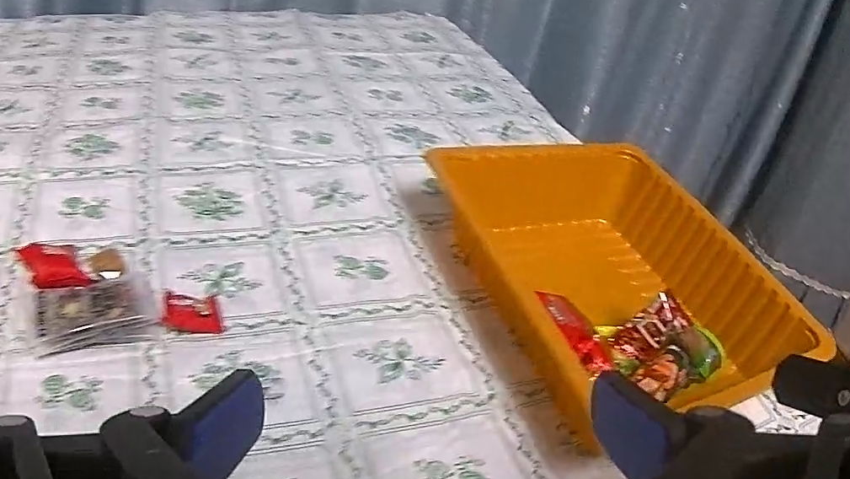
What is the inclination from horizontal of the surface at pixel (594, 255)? 1°
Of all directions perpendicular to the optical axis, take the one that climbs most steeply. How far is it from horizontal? 53°
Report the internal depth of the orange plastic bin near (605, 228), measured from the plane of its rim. 6.6 cm
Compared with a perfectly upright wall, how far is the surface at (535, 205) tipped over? 16°
